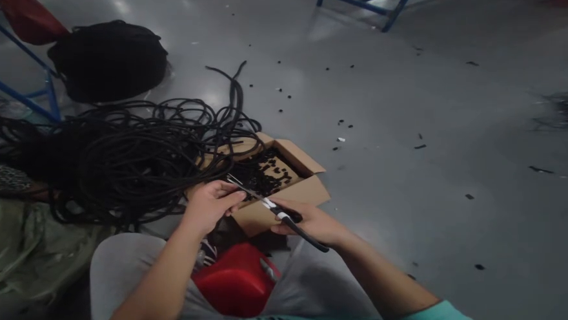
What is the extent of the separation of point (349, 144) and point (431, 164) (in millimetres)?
437

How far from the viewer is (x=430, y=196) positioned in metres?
1.167

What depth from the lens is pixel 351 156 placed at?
3.984ft

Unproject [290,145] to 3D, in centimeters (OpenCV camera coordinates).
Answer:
(2.5, -9.7, 110.8)

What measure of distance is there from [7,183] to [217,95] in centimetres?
124.2

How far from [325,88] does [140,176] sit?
1360 millimetres

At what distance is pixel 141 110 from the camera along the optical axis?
4.049 feet

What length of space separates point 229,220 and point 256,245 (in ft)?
0.637

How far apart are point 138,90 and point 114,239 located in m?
1.480

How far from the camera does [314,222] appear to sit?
0.296 meters

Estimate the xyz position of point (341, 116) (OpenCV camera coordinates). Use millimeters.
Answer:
(333, -351, 1390)

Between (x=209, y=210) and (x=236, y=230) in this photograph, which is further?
(x=236, y=230)

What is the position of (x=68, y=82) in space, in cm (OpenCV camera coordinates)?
(-151.4, -73.4, 117.9)

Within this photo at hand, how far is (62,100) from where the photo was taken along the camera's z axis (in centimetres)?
118.7

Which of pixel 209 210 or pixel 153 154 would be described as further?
pixel 153 154

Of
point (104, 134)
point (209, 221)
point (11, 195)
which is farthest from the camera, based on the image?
point (104, 134)

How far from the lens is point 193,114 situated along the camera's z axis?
1.222 m

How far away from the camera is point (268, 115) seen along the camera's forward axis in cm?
129.8

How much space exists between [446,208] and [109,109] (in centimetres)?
209.9

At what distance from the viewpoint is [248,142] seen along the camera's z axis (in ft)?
3.401

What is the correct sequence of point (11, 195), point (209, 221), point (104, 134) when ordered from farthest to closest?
point (104, 134)
point (11, 195)
point (209, 221)

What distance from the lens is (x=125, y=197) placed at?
731mm

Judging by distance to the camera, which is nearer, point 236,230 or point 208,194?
point 208,194
